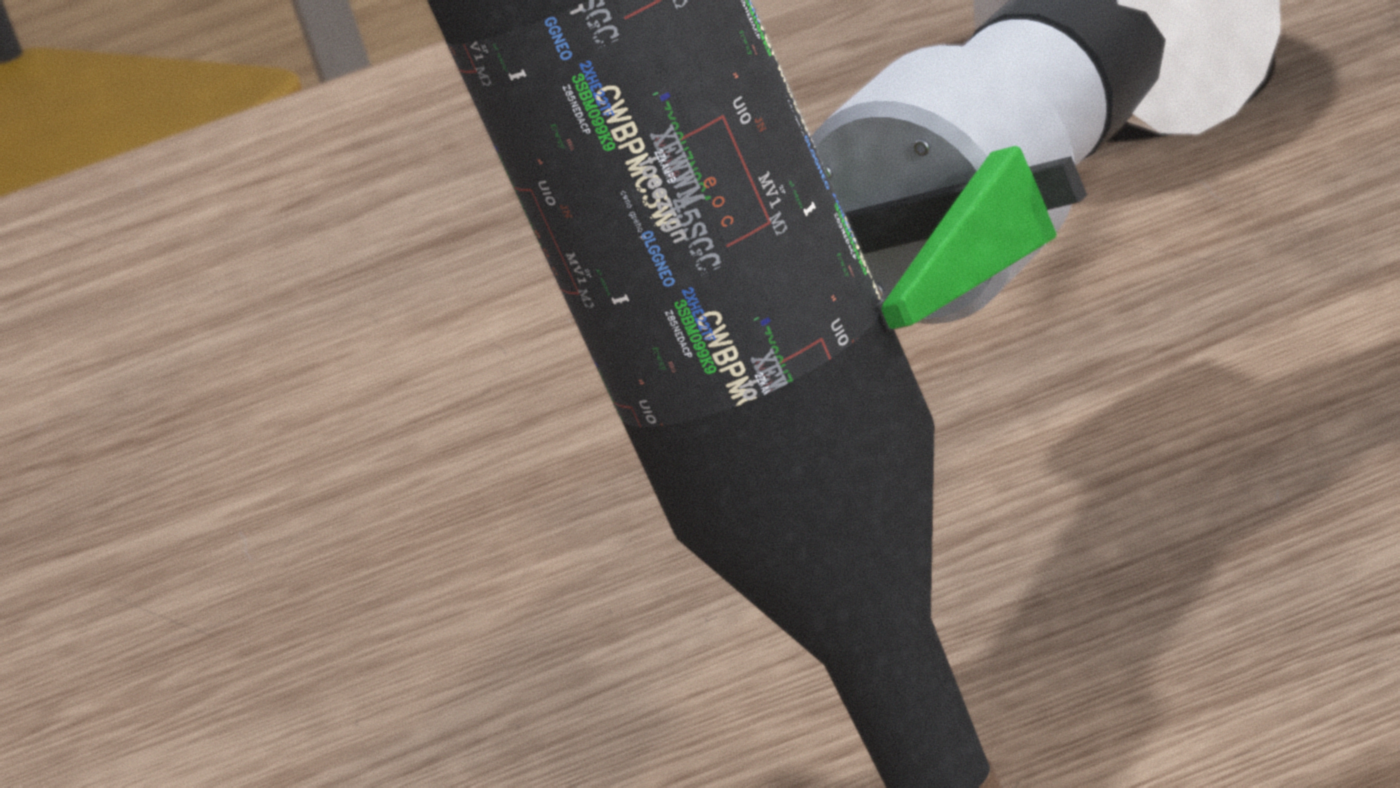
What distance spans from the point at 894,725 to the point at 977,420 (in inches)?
10.28

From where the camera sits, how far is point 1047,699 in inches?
39.98

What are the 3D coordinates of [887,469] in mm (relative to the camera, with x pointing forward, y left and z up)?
(890, -48, -19)

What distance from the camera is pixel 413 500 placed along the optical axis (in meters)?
1.232

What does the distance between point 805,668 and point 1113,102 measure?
197 millimetres

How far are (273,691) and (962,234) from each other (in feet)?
1.117

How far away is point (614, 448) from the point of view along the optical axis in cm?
122.6

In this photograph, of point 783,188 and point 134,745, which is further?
point 134,745

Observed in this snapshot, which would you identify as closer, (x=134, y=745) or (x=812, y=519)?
(x=812, y=519)

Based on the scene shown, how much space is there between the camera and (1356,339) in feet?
3.774

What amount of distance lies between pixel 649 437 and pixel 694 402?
0.021 metres

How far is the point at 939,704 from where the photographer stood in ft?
3.047

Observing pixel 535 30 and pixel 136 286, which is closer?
pixel 535 30

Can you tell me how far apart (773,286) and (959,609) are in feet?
0.755

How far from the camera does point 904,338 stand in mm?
1239

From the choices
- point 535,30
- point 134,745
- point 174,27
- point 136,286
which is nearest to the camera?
point 535,30

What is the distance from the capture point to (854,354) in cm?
88.5

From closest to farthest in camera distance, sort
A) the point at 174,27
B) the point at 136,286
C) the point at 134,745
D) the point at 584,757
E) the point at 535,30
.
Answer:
the point at 535,30
the point at 584,757
the point at 134,745
the point at 136,286
the point at 174,27

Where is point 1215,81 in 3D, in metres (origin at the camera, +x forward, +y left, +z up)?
(1.082, -0.162, 0.098)

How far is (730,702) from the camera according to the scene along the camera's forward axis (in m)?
1.061

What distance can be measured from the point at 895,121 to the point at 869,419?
114mm

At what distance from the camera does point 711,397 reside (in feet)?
2.877

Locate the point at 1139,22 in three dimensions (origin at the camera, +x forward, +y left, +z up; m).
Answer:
(1.056, -0.134, 0.114)
